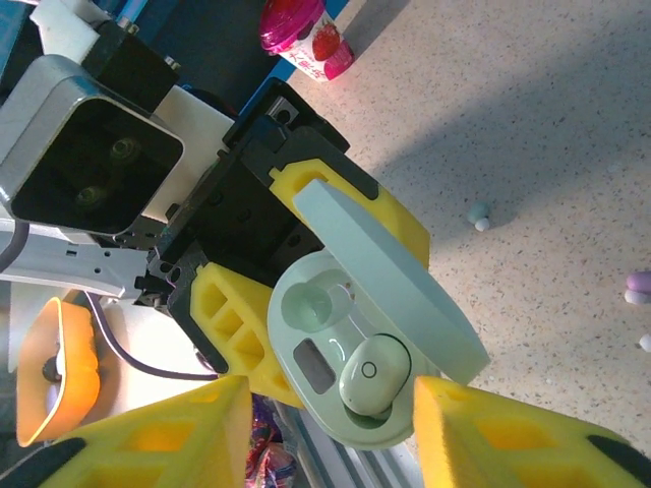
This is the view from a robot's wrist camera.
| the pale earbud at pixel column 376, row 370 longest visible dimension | 2 centimeters. |
